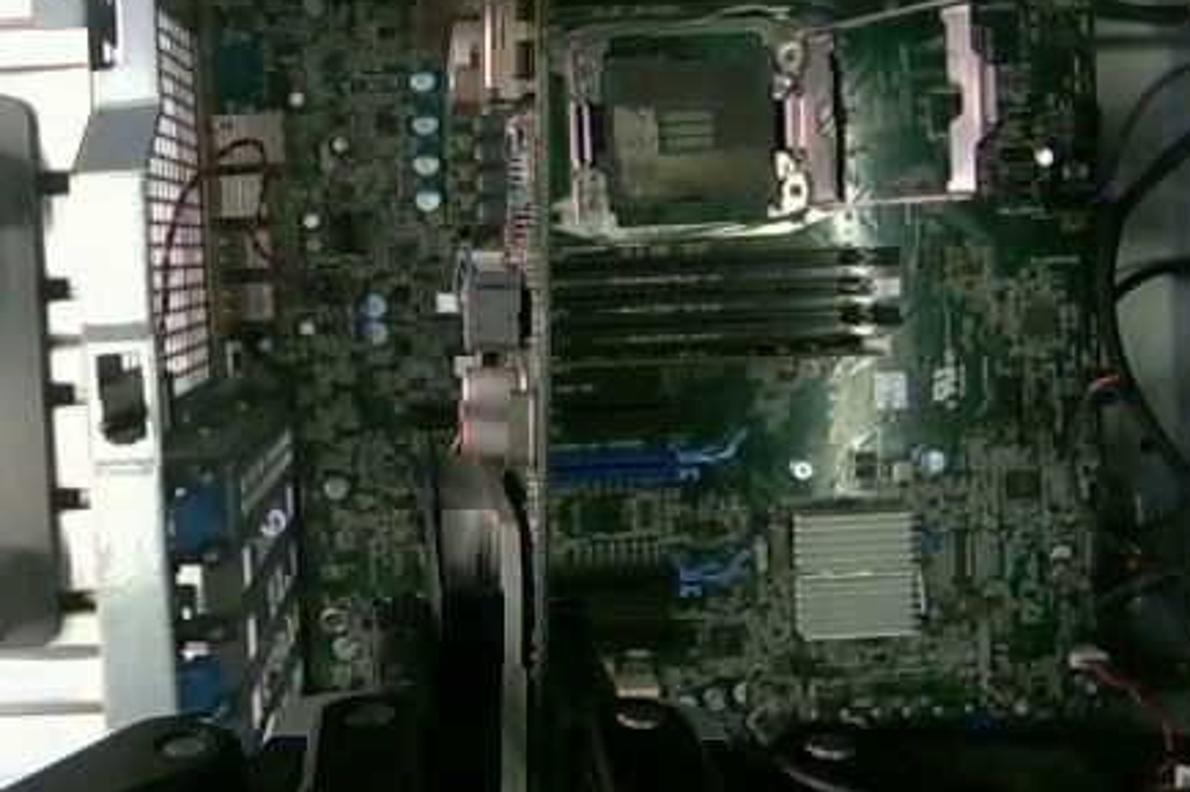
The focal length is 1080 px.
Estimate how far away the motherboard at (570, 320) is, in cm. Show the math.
Actual span ≈ 29.4 cm
Edges: (248, 346), (1087, 279)
Span in pixels = sqrt((1087 - 248)^2 + (346 - 279)^2) = 842 px
Depth = focal length * actual span / span in pixels = 1080 * 29.4 / 842 = 37.7 cm
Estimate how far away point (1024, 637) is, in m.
0.382
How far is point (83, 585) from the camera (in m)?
0.411
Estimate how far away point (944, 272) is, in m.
0.376
